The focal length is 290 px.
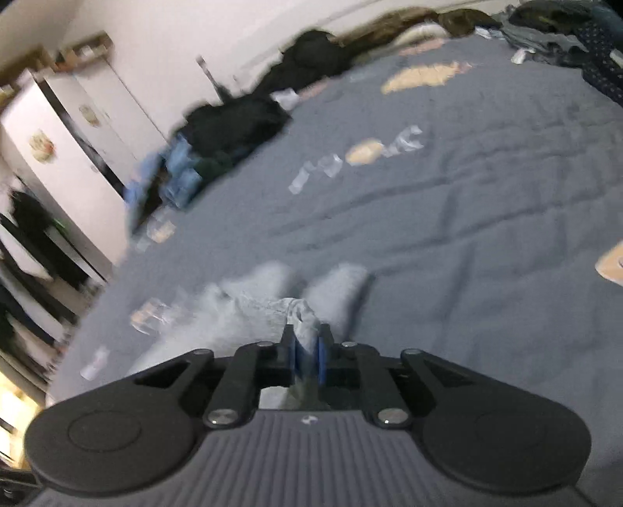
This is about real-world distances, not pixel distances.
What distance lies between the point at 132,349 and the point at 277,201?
298mm

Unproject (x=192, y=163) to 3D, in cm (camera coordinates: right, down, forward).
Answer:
(-30.6, -25.8, 68.4)

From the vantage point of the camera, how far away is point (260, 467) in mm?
43

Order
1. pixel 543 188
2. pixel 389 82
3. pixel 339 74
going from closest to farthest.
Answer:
1. pixel 543 188
2. pixel 389 82
3. pixel 339 74

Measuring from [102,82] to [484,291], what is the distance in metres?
2.595

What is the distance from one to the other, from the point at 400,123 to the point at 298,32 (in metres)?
1.356

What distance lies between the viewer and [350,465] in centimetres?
4.4

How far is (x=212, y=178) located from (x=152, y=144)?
68.64 inches

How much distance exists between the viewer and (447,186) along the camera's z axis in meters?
0.231

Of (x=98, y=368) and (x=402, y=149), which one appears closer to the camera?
(x=402, y=149)

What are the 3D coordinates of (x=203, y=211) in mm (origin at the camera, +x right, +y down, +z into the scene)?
(-230, -108, 591)

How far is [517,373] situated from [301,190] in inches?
13.23

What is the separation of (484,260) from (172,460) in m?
0.188

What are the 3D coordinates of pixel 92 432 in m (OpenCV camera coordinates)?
(-0.046, 0.036, 0.041)

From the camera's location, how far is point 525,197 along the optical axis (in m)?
0.171

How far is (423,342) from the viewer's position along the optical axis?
151 millimetres

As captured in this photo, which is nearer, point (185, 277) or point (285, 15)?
point (185, 277)

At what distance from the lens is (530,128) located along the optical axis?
213 millimetres

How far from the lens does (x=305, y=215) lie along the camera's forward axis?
12.96 inches

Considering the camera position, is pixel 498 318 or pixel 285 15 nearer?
pixel 498 318

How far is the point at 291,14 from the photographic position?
114.2cm

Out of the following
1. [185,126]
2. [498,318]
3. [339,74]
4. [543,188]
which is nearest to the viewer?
[498,318]

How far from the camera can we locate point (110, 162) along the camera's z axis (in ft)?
5.021
